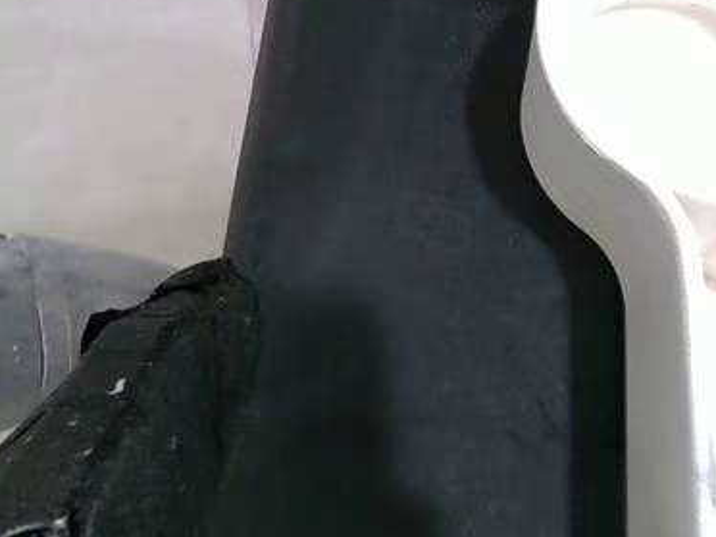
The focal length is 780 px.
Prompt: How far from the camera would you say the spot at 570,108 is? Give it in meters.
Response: The spot at 570,108 appears at a camera distance of 0.158 m.

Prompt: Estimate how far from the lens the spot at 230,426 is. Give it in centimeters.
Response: The distance between the lens and the spot at 230,426 is 9.9 cm.

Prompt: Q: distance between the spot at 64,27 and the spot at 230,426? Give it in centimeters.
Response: Taking depth into account, the spot at 64,27 and the spot at 230,426 are 91.7 cm apart.

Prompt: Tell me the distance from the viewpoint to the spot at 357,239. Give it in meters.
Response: The camera is separated from the spot at 357,239 by 0.200 m.

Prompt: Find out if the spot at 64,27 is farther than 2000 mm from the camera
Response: no

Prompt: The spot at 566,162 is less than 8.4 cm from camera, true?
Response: no

